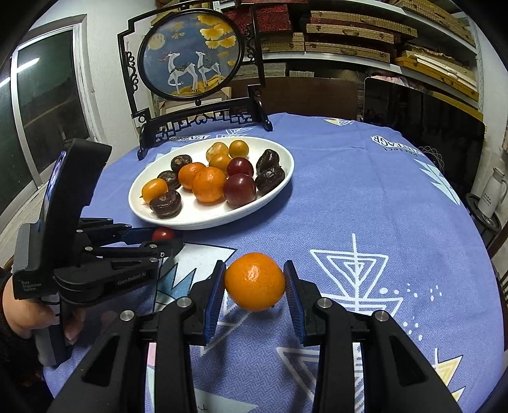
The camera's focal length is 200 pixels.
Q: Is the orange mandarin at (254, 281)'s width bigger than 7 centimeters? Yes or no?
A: no
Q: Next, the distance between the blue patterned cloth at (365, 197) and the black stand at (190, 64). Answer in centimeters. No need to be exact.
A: 54 centimeters
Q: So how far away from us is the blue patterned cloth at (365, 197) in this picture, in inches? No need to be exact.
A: 10 inches
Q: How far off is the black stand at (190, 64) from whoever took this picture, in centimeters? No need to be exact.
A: 40 centimeters
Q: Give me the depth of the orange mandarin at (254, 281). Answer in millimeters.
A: 102 millimeters
